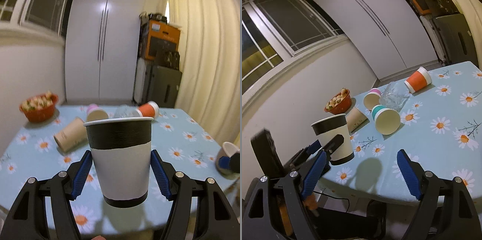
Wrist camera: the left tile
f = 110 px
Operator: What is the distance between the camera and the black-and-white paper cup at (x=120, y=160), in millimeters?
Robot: roughly 88 mm
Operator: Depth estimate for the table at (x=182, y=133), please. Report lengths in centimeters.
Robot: roughly 39.6 cm
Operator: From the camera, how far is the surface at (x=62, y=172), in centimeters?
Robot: roughly 7.2 cm
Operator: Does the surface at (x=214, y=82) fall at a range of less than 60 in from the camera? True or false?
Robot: true
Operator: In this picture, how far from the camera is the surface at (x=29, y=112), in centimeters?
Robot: roughly 31.6 cm
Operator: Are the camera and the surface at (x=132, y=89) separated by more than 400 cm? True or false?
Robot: false
